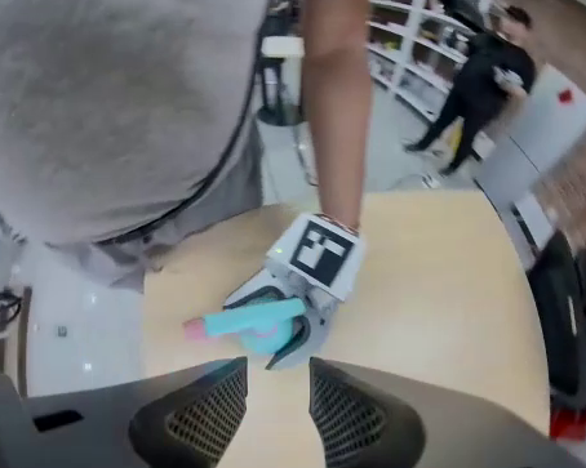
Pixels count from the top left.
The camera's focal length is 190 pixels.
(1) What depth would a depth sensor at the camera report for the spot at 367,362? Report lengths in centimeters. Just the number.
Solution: 29.3
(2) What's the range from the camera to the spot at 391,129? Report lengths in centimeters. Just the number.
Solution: 186.9
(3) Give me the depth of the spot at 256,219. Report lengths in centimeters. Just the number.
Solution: 42.7
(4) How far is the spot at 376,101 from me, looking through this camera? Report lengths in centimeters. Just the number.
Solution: 218.2
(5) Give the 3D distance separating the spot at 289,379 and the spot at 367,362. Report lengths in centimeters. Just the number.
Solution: 14.2
